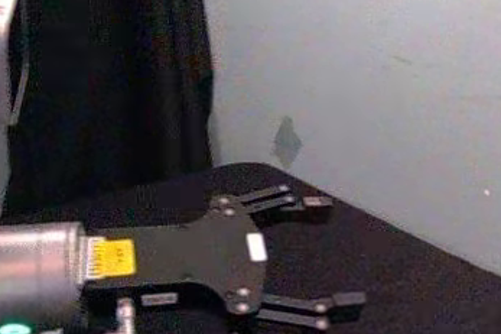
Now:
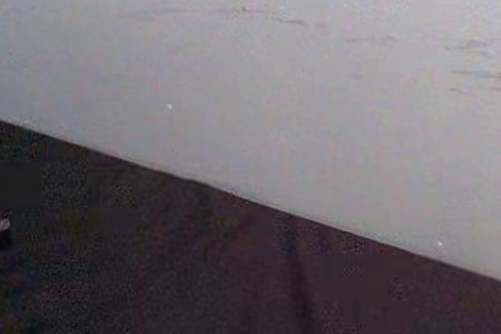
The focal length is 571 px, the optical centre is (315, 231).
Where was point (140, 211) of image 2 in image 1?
[440, 297]
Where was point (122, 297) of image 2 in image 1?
out of view
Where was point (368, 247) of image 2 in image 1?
out of view
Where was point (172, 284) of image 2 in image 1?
out of view
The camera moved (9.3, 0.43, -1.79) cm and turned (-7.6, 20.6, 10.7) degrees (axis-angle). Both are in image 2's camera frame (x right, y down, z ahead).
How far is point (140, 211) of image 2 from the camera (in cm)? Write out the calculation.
Match in image 1: (440, 297)
Lens distortion: small
With the camera's turn undone = (440, 297) rotated by (7.6, -20.6, -10.7) degrees = (236, 215)
Disparity in x = 236 - 140 = 96 px
Pixels from centre = 236 - 315 = -79 px
Depth = (focal length · move right - pixels from centre · move ahead) / disparity = (571 · 9.3 - (-79) · (-1.79)) / 96 = (5310.3 - 141.41) / 96 = 5168.89 / 96 = 53.8 cm
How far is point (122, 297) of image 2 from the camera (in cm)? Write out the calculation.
Match in image 1: out of view, so can't triangulate
Estimated depth ≈ 43.5 cm
